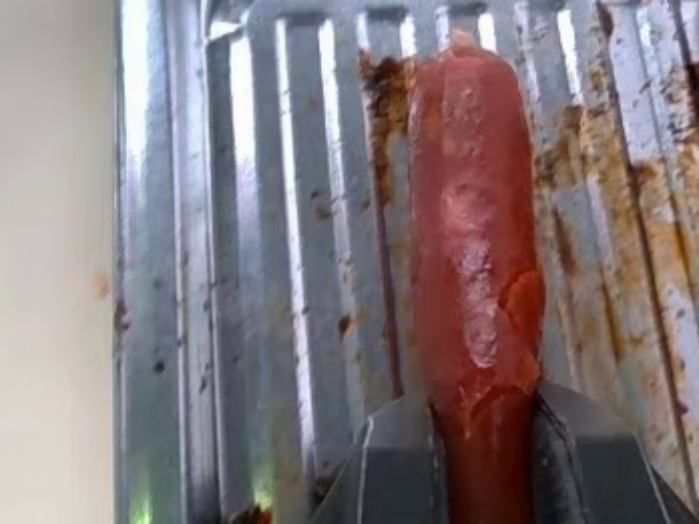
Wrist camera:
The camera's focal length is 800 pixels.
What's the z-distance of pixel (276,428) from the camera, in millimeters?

Roughly 108 millimeters.

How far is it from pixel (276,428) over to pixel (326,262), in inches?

I get 1.0 inches.

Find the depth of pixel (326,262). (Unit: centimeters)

11.8 centimeters from the camera.

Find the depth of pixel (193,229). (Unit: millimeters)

117 millimeters from the camera.

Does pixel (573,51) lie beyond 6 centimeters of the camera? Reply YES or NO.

YES

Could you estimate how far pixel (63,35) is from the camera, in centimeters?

The camera is 13.6 centimeters from pixel (63,35).

